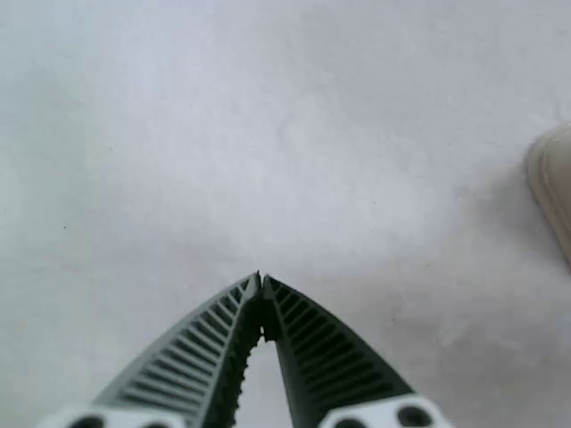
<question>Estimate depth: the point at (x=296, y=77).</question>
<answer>15.1 cm.</answer>
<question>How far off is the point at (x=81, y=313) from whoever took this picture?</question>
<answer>15.6 cm.</answer>
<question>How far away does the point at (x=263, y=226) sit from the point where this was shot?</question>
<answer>15.0 cm.</answer>
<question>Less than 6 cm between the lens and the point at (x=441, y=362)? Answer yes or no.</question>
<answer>No.</answer>
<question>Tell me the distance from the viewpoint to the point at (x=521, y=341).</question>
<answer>14.5 cm.</answer>
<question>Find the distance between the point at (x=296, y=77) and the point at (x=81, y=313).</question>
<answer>12.1 cm.</answer>
